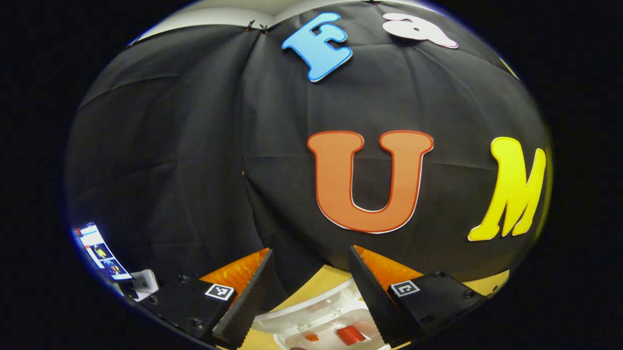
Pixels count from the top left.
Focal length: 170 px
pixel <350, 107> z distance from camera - 0.337 m
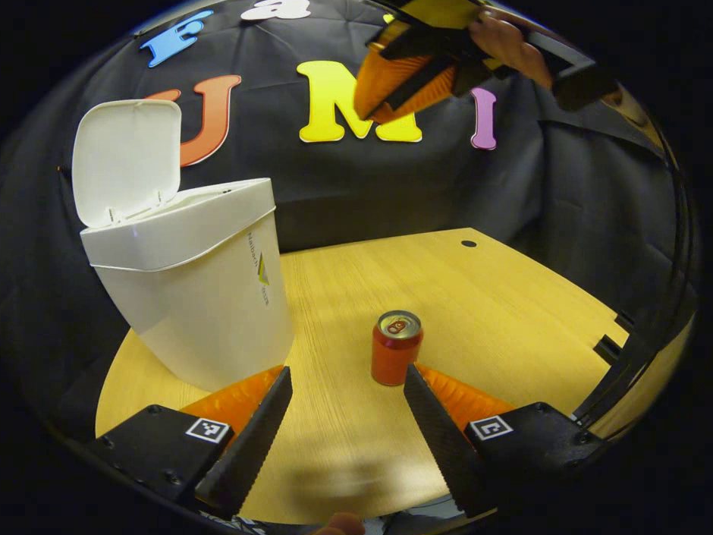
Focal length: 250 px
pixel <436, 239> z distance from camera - 0.760 m
